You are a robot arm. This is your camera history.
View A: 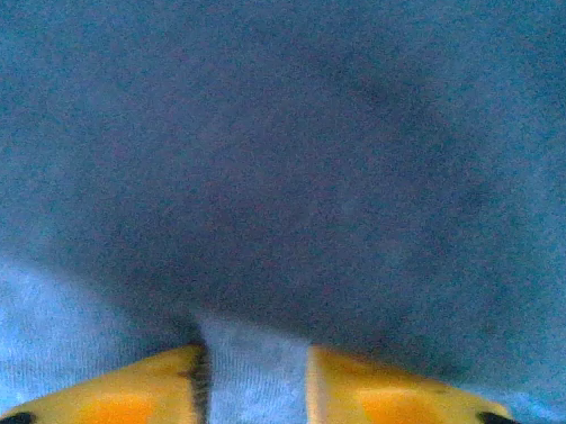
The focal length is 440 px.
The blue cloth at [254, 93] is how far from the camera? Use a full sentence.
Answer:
The camera is separated from the blue cloth at [254, 93] by 61 mm.
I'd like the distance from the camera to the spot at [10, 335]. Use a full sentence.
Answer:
In camera coordinates, the spot at [10, 335] has a depth of 87 mm.
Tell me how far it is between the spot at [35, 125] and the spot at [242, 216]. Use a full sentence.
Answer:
The spot at [242, 216] lies at a distance from the spot at [35, 125] of about 34 mm.
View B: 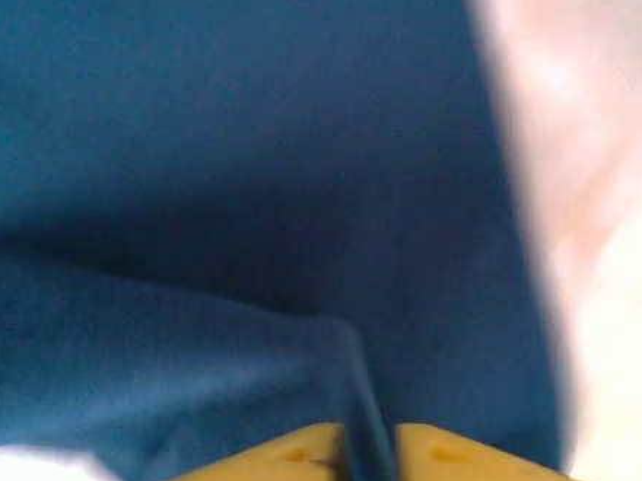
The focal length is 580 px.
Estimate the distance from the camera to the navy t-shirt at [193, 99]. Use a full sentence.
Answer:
Along the camera's viewing axis, the navy t-shirt at [193, 99] is 170 mm out.
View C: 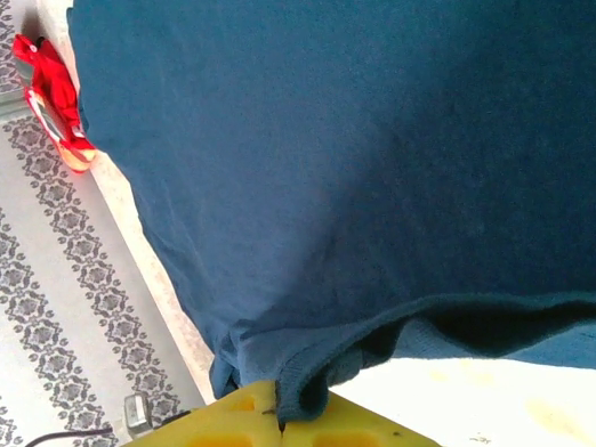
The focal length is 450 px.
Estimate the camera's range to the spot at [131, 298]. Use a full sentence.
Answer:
Measured from the camera, the spot at [131, 298] is 891 mm away.
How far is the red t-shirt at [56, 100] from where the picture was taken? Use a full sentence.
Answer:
In this image, the depth of the red t-shirt at [56, 100] is roughly 653 mm.
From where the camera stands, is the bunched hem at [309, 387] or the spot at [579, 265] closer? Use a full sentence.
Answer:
From the camera's viewpoint, the closer of the bunched hem at [309, 387] and the spot at [579, 265] is the bunched hem at [309, 387].
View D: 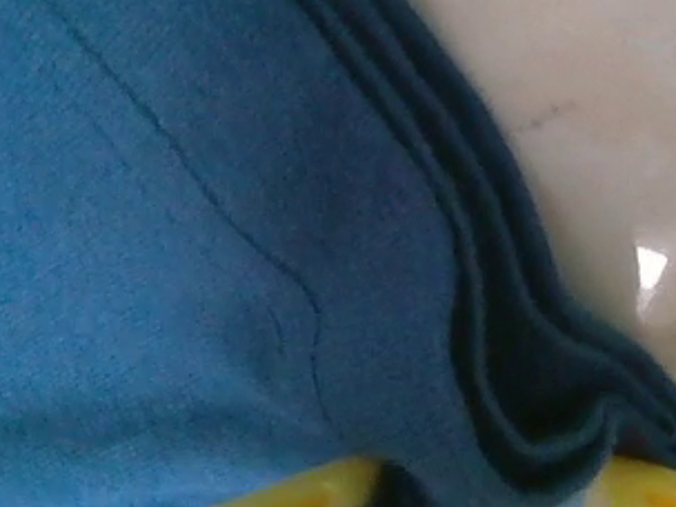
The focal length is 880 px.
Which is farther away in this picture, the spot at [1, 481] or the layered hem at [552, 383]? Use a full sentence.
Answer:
Given the spot at [1, 481] and the layered hem at [552, 383], the farther one from the lens is the spot at [1, 481].
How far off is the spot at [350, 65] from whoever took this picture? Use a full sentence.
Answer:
Measured from the camera, the spot at [350, 65] is 75 mm away.
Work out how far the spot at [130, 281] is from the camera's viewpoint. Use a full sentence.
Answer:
The image puts the spot at [130, 281] at a depth of 95 mm.
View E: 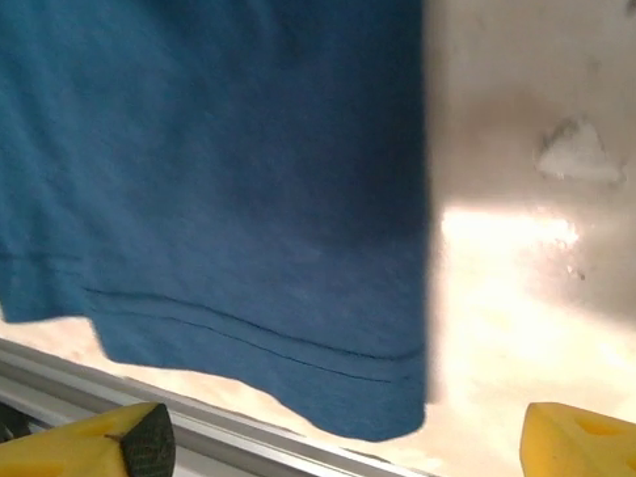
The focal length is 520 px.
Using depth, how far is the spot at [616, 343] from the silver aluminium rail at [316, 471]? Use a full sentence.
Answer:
The vector from the spot at [616, 343] to the silver aluminium rail at [316, 471] has a length of 114 mm.
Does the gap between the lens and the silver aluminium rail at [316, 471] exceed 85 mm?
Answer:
Yes
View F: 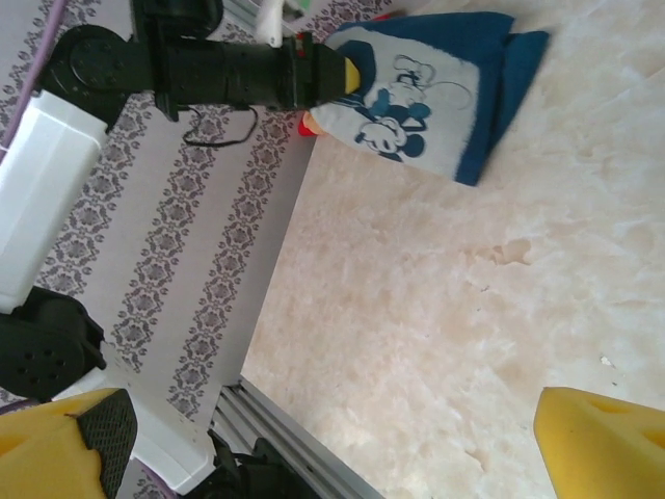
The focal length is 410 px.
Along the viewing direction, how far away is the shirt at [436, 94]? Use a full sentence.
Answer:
From where the picture was taken, the shirt at [436, 94] is about 444 mm away.
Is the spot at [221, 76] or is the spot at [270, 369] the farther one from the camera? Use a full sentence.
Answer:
Of the pair the spot at [221, 76] and the spot at [270, 369], the one farther out is the spot at [270, 369].
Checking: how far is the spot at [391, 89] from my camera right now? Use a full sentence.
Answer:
The depth of the spot at [391, 89] is 443 mm.
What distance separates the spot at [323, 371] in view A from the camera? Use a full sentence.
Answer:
The spot at [323, 371] in view A appears at a camera distance of 79 mm.
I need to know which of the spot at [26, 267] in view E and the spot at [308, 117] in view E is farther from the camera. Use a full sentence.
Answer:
From the camera's viewpoint, the farther of the spot at [26, 267] in view E and the spot at [308, 117] in view E is the spot at [26, 267] in view E.
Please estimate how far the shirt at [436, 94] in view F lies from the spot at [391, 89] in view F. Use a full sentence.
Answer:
The distance of the shirt at [436, 94] in view F from the spot at [391, 89] in view F is about 50 mm.
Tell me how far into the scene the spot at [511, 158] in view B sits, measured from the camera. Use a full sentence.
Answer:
Measured from the camera, the spot at [511, 158] in view B is 177 mm away.
